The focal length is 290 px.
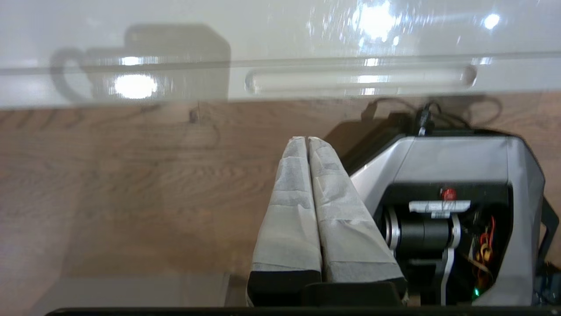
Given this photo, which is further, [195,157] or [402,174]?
[195,157]

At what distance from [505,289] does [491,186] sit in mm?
284

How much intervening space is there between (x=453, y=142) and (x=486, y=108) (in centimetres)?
35.1

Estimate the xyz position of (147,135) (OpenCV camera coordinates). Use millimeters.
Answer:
(-367, -76, 782)

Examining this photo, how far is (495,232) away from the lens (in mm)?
649

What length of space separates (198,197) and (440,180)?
0.635m

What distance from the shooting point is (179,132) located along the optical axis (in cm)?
78.2

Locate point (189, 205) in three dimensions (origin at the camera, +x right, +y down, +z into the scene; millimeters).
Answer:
(-274, 127, 857)

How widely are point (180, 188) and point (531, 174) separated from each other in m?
0.846

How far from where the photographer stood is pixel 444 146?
539 millimetres

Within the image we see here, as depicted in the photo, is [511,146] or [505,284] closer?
[511,146]

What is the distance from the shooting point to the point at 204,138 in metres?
0.788

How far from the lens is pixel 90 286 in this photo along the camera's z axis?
0.918 meters

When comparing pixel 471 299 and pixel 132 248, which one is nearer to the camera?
pixel 471 299

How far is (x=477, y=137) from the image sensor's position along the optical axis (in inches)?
21.03

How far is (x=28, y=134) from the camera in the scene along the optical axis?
2.549ft

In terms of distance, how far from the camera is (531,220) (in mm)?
607

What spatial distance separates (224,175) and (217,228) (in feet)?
0.588

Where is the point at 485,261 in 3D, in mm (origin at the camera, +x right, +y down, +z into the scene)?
(490, 234, 674)

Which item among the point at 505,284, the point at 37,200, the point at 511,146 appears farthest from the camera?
the point at 37,200

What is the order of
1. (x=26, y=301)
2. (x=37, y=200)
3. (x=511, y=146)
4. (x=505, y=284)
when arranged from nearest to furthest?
(x=511, y=146) → (x=505, y=284) → (x=37, y=200) → (x=26, y=301)

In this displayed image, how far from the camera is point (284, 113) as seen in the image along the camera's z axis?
0.767 m

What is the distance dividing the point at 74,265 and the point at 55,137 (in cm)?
44.1
